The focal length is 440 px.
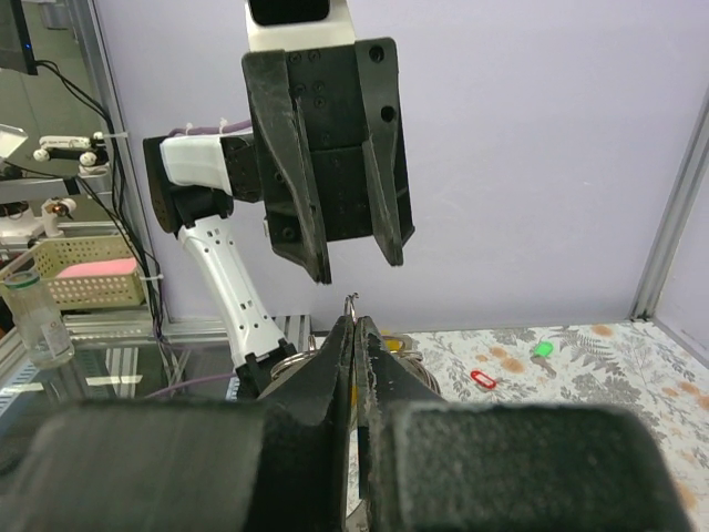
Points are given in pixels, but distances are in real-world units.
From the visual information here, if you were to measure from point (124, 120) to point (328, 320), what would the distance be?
0.519 meters

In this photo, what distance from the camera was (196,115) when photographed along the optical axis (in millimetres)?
704

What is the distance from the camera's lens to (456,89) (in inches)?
28.29

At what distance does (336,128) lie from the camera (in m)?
0.227

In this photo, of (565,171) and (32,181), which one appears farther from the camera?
(565,171)

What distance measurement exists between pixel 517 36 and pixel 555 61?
7.9 cm

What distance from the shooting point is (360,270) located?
867 mm

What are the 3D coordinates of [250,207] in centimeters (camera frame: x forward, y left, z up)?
(78.8, 19.5, 11.5)

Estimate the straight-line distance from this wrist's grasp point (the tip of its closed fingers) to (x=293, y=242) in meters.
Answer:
0.092

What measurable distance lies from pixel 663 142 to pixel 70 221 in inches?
58.83

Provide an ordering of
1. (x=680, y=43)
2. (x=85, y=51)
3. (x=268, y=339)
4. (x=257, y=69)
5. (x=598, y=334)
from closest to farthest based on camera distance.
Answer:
(x=257, y=69), (x=268, y=339), (x=85, y=51), (x=680, y=43), (x=598, y=334)

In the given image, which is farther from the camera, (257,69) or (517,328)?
(517,328)

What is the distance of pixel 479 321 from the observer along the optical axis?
0.943 meters

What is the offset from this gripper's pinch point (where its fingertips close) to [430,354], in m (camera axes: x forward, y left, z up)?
(0.643, -0.132, -0.133)

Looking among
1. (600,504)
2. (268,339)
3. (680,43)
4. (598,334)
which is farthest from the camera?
(598,334)

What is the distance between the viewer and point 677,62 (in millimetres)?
721

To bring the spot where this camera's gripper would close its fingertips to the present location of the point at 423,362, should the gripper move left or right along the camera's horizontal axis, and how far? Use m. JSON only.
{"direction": "right", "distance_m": 0.117}

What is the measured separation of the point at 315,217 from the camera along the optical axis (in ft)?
0.594

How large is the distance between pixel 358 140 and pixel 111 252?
1.064 metres

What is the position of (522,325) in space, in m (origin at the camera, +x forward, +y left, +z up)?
(0.938, -0.355, -0.118)

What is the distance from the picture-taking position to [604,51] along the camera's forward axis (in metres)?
0.705

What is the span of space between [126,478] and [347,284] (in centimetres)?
84.9

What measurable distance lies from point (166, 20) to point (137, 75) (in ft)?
0.314

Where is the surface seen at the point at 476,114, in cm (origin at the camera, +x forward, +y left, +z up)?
(74.0, -20.3, 26.8)

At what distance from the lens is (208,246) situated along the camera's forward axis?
1.800 ft

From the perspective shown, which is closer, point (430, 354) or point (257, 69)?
point (257, 69)

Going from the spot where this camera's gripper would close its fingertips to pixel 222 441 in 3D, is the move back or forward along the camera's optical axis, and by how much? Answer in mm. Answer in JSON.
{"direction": "back", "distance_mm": 117}
